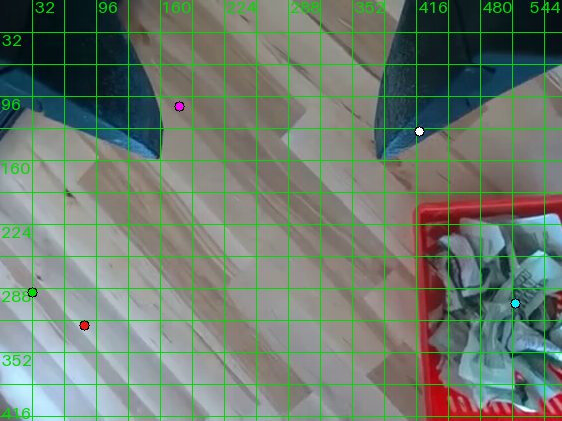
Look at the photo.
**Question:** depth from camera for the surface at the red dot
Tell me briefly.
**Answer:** Its depth is about 37.9cm.

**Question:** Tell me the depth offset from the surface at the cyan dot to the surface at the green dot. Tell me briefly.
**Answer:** I'd say 13.5cm.

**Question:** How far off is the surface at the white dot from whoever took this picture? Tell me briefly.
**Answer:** That's 8.5cm.

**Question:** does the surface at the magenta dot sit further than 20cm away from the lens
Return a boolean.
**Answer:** true

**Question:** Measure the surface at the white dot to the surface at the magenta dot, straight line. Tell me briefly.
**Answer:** I get 29.6cm.

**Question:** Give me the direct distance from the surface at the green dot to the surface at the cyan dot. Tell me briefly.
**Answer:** My estimate is 43.3cm.

